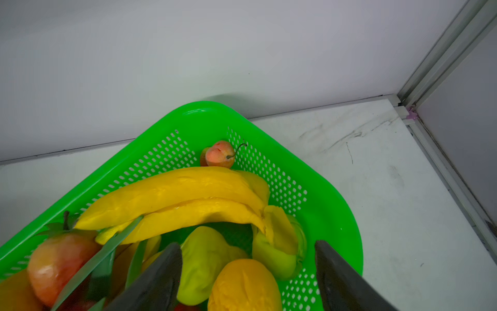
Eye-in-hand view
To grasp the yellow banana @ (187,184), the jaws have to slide left.
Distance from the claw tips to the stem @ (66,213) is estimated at 21 centimeters.
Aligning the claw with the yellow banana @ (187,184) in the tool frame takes 7 centimeters left and 4 centimeters down.
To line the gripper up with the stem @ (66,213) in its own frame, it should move 19 centimeters left and 5 centimeters down.
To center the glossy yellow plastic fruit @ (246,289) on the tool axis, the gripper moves 0 centimeters right and 8 centimeters down.
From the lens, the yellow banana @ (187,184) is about 21 centimeters away.
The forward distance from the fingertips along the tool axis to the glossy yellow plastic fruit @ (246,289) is 2 centimeters.
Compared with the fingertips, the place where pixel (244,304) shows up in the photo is lower.
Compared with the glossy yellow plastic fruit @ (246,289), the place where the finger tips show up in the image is higher.
